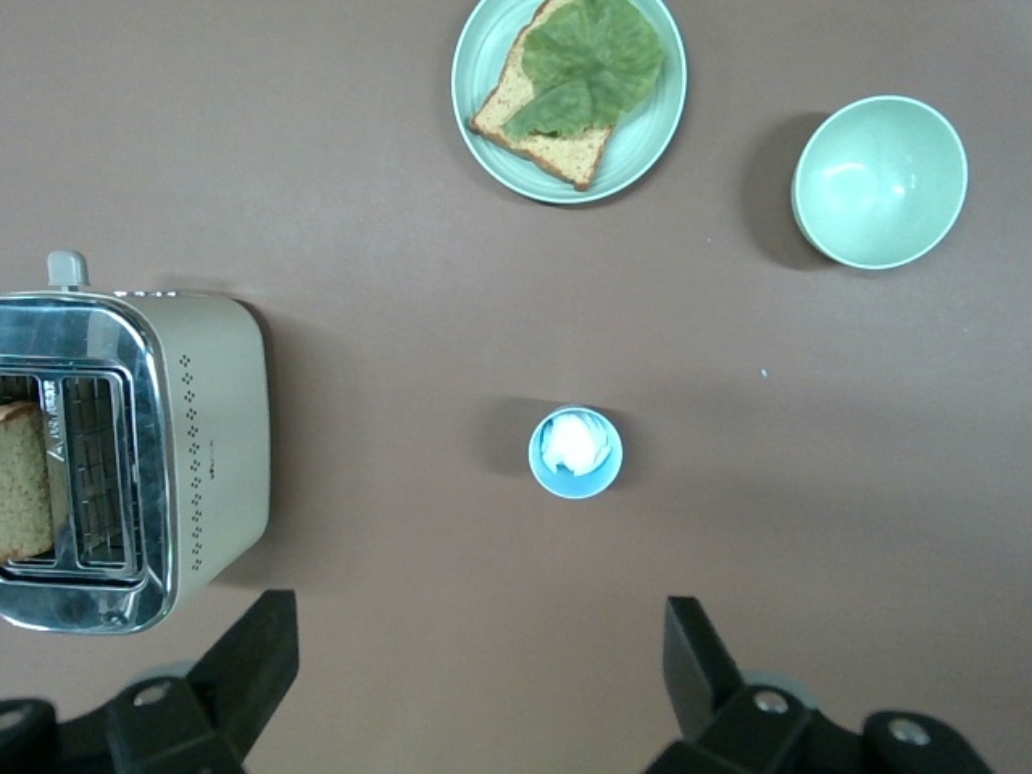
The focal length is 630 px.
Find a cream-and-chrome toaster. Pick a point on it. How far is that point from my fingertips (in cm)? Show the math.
Where the fingertips would meet: pixel (481, 630), depth ≈ 16.4 cm
Cream-and-chrome toaster: pixel (149, 386), depth ≈ 43.3 cm
Forward = object depth - fingertip depth = 43.3 - 16.4 = 26.9 cm
Right of the fingertips ≈ -24.9 cm
Down from the fingertips ≈ -6.8 cm
Total distance = sqrt(forward^2 + right^2 + down^2) = sqrt(26.9^2 + (-24.9)^2 + (-6.8)^2) = 37.3 cm
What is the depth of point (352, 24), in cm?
55.4
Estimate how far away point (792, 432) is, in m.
0.587
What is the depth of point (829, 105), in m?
0.543
